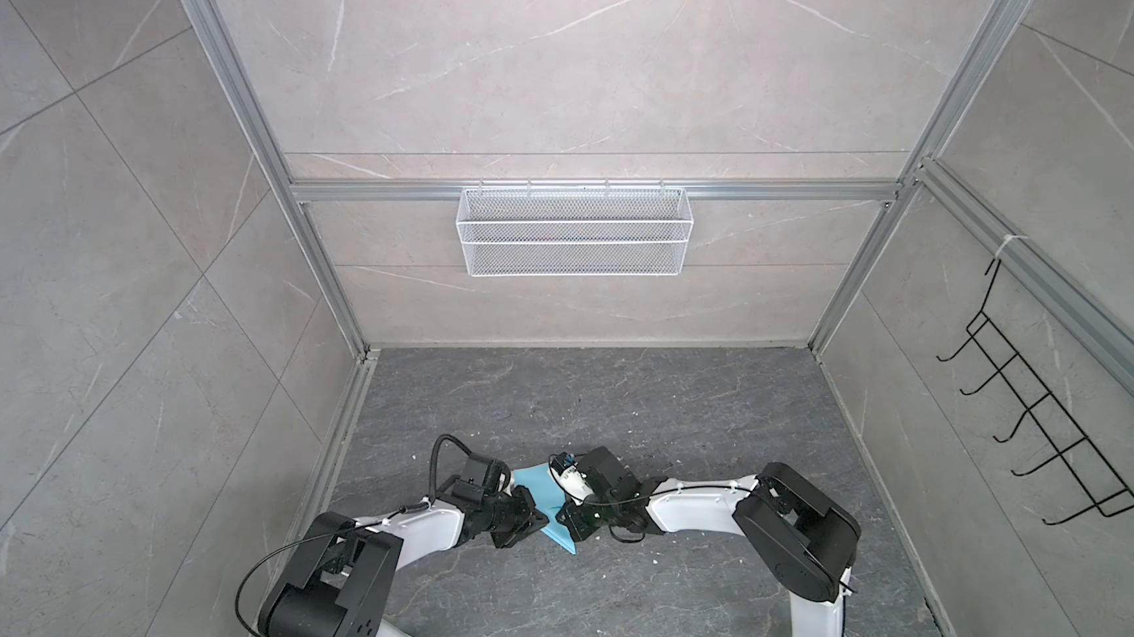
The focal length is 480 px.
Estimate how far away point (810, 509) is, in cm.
52.6
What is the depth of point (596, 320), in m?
1.214
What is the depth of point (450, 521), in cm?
63.9
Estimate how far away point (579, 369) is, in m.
1.190
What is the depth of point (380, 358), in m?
1.221
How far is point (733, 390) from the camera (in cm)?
115.0
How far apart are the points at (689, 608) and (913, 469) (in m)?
0.543
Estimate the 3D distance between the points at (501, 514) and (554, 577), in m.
0.171
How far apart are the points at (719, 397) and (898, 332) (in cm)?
38.3
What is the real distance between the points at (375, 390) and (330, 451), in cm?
17.0
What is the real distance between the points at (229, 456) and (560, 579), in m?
0.600
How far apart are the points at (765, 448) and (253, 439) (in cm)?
100.7
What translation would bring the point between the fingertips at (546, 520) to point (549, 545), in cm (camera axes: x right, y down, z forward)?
0.5, 4.4, -0.6
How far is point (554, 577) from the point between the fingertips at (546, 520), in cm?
10.1
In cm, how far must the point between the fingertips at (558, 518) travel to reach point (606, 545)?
10.4
